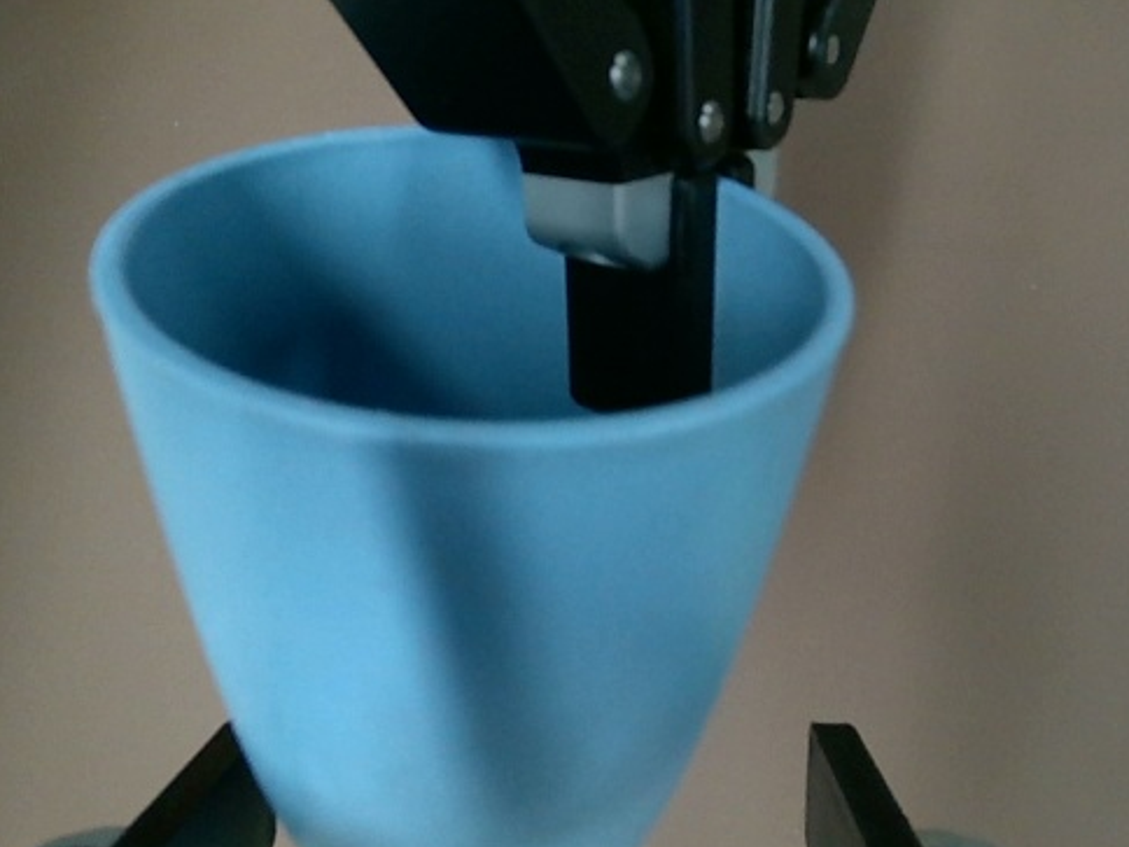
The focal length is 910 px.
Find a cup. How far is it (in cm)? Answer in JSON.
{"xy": [458, 530], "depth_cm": 10.1}
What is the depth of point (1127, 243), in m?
0.470
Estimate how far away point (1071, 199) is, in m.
0.473
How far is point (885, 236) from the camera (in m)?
0.477
